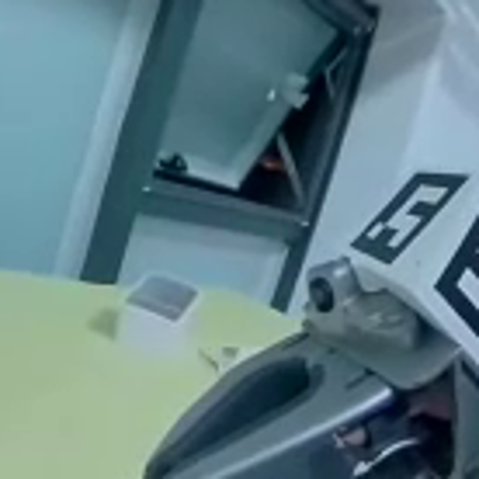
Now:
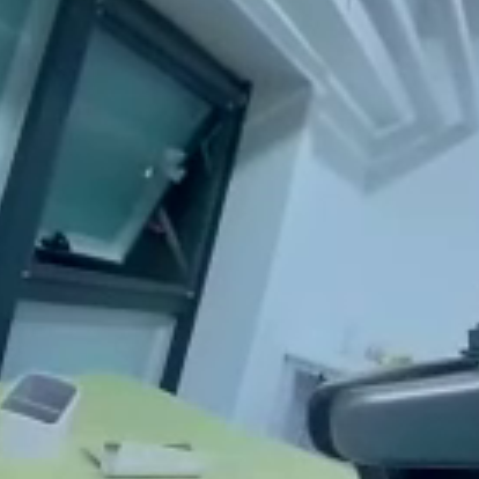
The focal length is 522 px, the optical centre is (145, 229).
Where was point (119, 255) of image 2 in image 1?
[236, 180]
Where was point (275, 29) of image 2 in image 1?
out of view
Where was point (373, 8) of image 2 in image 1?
out of view
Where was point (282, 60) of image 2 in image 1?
out of view
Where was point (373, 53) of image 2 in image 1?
out of view
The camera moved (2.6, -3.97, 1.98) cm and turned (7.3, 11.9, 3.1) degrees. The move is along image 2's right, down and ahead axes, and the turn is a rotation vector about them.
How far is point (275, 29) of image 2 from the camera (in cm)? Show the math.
Match in image 1: out of view, so can't triangulate
Estimated depth ~ 151.8 cm
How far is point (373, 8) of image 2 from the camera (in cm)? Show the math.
Match in image 1: out of view, so can't triangulate
Estimated depth ~ 150.9 cm
